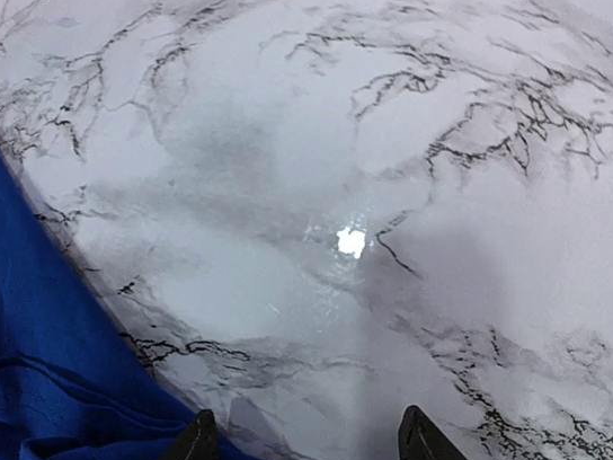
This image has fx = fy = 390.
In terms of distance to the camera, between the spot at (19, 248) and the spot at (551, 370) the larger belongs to the spot at (19, 248).
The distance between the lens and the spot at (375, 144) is 107 millimetres.
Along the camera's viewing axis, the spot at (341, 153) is 109 millimetres out.
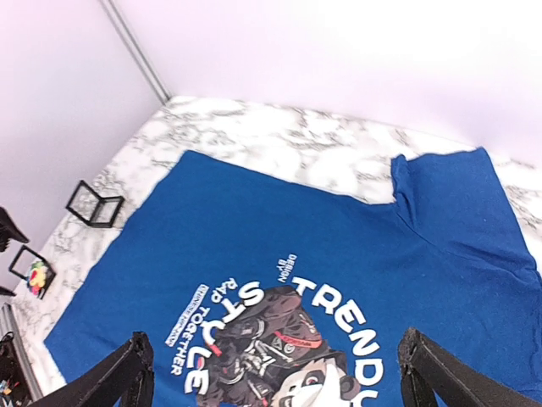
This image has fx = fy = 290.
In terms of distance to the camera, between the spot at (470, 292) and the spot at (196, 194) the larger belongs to the spot at (196, 194).
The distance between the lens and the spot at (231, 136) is 536 millimetres.
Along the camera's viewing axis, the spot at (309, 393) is 241 millimetres out.
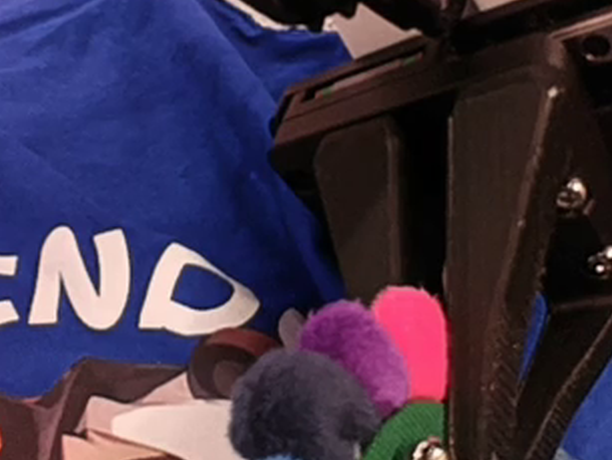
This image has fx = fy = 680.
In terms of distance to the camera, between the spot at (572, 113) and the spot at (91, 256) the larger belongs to the spot at (91, 256).
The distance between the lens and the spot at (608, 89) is 129 millimetres.
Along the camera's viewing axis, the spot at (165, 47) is 271 millimetres out.
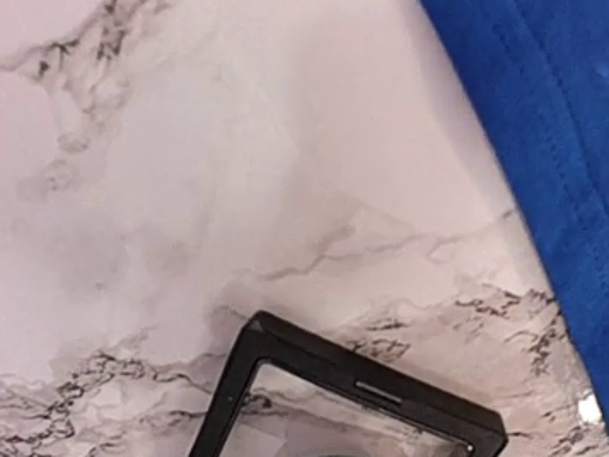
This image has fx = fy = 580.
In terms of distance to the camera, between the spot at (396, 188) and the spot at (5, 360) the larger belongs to the spot at (5, 360).
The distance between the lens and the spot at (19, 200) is 146 millimetres.
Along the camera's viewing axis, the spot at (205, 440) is 144 millimetres out.
